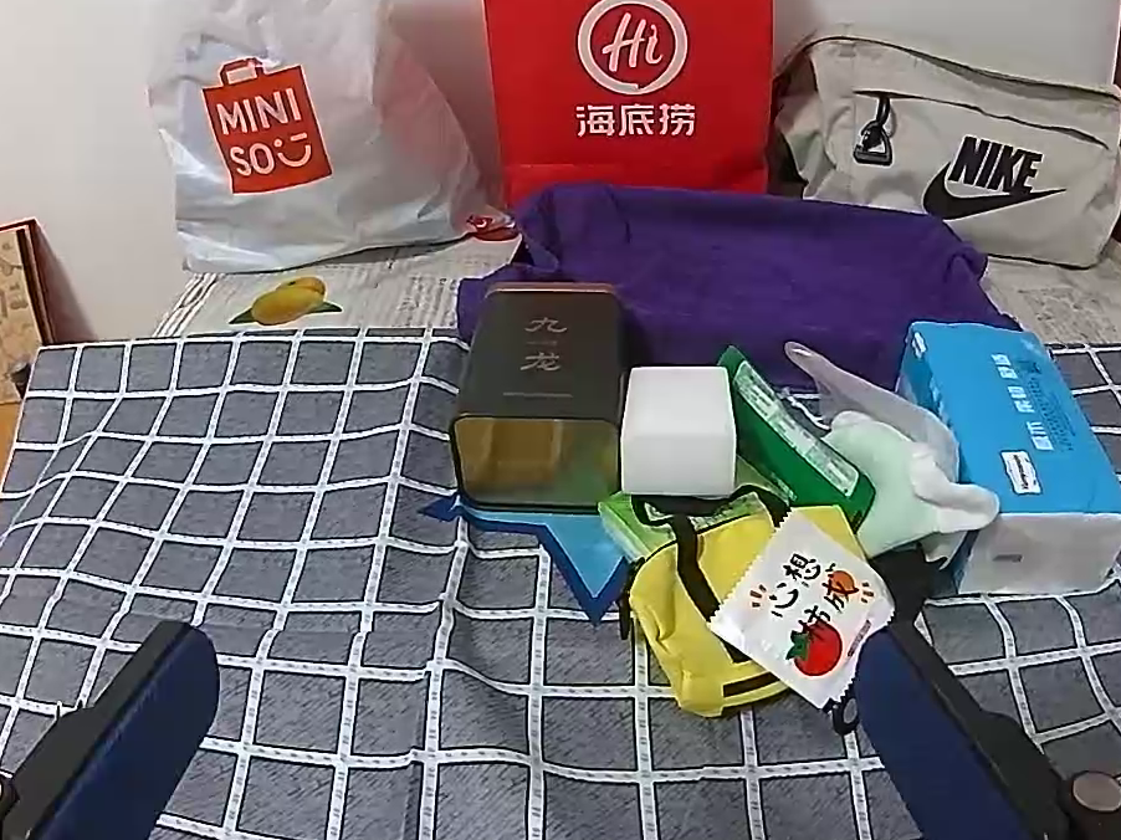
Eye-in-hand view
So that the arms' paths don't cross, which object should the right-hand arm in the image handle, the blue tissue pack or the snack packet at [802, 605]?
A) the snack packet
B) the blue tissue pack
B
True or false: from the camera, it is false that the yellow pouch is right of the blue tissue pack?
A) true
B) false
A
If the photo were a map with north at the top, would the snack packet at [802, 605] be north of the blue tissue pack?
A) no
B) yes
A
